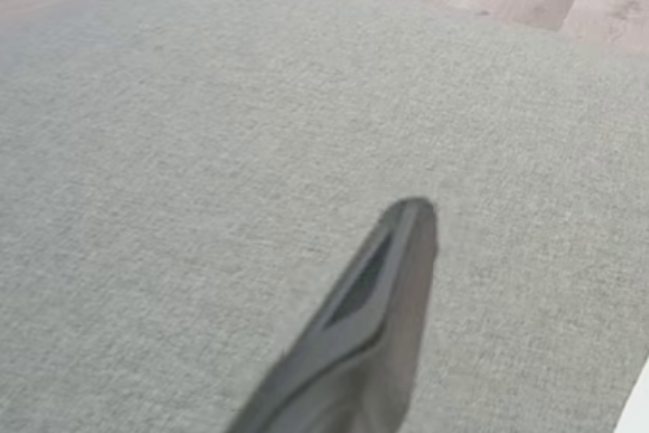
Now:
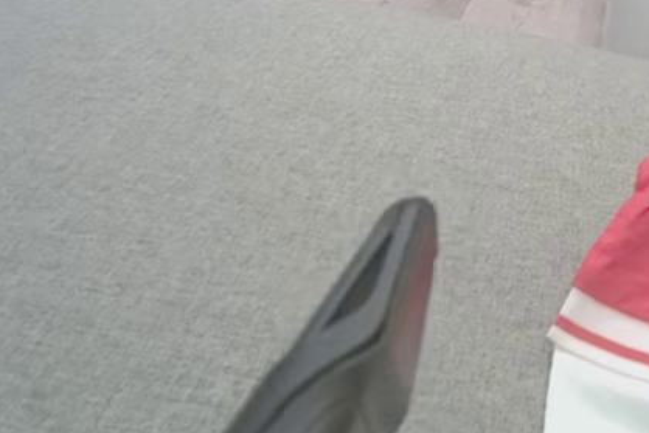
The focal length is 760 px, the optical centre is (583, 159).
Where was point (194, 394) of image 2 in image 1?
hidden
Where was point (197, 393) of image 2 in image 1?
hidden
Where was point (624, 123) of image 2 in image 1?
out of view
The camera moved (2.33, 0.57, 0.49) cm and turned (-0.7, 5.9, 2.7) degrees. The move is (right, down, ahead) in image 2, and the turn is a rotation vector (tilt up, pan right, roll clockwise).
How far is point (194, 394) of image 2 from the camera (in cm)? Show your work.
Same point in image 1: hidden, so can't triangulate
Depth: about 19.0 cm
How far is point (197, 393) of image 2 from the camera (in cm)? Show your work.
Same point in image 1: hidden, so can't triangulate
Depth: about 19.0 cm
